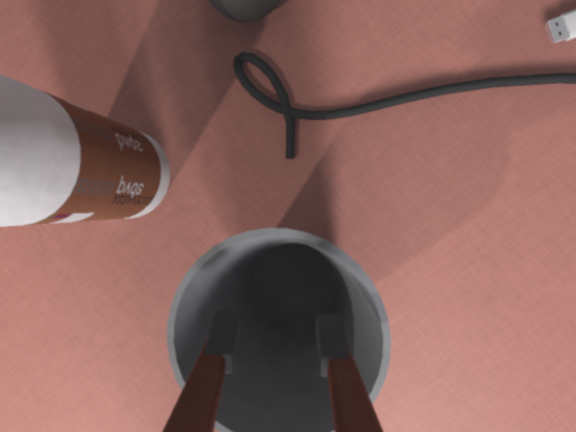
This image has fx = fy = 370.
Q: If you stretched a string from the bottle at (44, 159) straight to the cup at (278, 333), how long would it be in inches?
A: 6.6
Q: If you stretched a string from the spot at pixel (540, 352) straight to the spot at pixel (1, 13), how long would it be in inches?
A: 17.9
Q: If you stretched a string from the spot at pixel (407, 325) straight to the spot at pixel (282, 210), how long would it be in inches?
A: 4.6
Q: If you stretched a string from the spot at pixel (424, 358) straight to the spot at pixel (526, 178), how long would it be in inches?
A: 5.4
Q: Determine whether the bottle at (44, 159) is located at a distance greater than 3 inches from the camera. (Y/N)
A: Y.
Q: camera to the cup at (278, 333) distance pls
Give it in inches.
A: 9.5
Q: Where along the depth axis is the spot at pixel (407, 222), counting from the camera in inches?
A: 9.9
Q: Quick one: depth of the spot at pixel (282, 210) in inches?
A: 10.2
